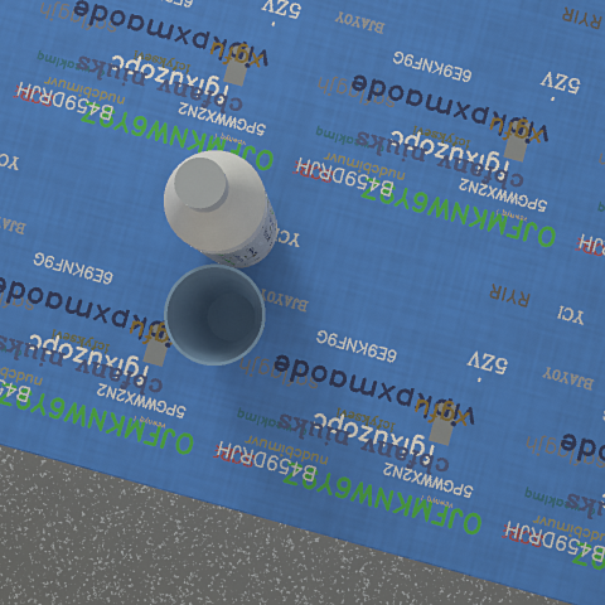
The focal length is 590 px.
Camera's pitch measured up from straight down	3°
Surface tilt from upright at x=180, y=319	9°
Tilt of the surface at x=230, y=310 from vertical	90°
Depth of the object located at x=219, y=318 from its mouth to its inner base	0.079 m
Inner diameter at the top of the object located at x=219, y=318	0.067 m
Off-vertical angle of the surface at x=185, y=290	8°
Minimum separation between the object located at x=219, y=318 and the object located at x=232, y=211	0.006 m
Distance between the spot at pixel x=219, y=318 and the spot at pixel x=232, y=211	0.147 m
